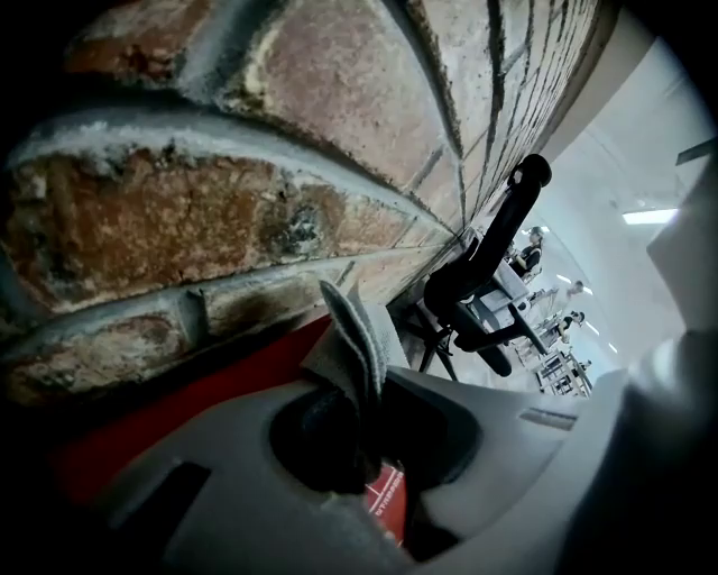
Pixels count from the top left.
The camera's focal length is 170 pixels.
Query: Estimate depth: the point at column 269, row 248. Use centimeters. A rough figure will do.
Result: 7 cm.
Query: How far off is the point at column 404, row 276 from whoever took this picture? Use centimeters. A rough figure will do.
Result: 52 cm.
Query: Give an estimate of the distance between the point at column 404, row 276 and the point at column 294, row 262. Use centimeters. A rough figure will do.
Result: 46 cm.
